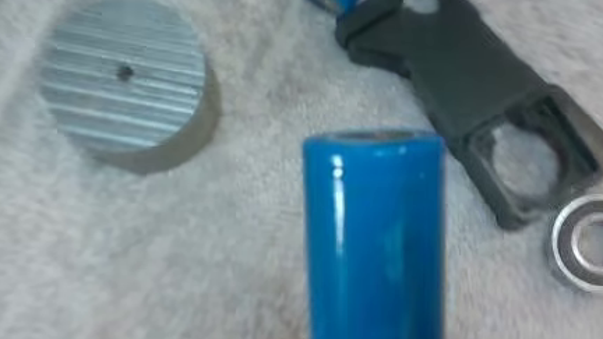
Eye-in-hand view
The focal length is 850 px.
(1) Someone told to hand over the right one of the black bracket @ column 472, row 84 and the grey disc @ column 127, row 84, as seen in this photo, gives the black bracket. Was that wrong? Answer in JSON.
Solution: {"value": "no"}
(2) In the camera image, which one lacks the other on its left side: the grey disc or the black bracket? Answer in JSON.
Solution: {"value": "the grey disc"}
